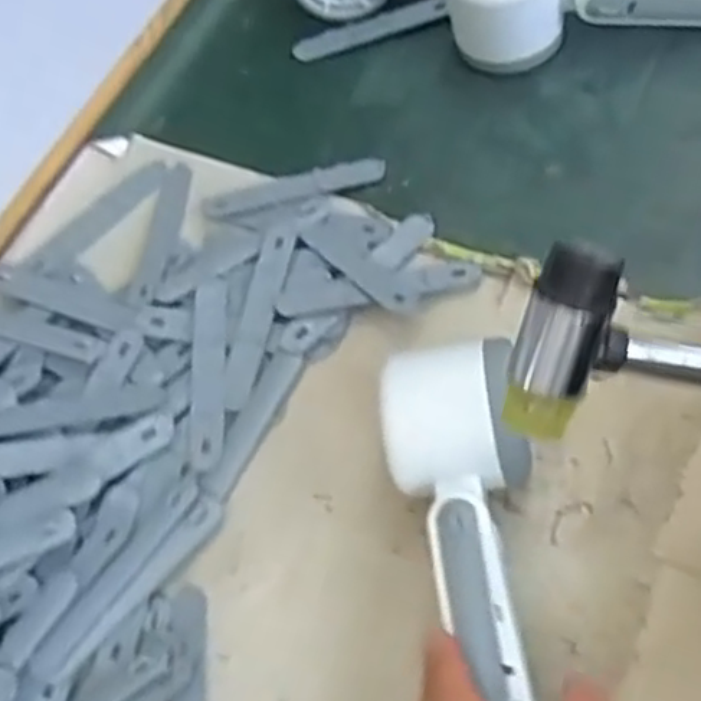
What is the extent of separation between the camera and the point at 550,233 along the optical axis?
45.4 cm

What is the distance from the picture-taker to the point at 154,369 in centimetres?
45.2

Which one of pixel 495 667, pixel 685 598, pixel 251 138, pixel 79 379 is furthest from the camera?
pixel 251 138

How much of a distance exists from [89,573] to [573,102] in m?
0.32

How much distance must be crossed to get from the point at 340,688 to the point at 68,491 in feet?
0.45

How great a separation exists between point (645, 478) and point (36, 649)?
0.25m

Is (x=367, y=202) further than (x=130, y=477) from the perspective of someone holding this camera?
Yes

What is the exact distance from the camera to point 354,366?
0.43 meters

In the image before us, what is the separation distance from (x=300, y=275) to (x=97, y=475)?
0.13m

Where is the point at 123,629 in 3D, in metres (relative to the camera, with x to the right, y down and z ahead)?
(-0.091, 0.113, 0.392)

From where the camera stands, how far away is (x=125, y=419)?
1.417 ft

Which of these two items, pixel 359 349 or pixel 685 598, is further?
pixel 359 349

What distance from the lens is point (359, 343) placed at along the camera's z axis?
0.44m

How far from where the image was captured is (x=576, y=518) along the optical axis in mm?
380

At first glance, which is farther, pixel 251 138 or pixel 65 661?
pixel 251 138

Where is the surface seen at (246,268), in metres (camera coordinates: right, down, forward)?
(-0.049, -0.039, 0.467)

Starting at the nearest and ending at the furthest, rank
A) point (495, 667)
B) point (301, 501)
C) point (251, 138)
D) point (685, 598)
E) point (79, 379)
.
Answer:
point (495, 667) → point (685, 598) → point (301, 501) → point (79, 379) → point (251, 138)

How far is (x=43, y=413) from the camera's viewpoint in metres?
0.44

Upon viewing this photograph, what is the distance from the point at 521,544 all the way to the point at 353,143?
0.778 feet

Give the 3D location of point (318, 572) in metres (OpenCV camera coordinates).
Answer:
(-0.013, 0.091, 0.392)

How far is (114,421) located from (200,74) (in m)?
0.22

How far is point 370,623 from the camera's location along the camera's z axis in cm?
37.8

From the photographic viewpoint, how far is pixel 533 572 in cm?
37.1
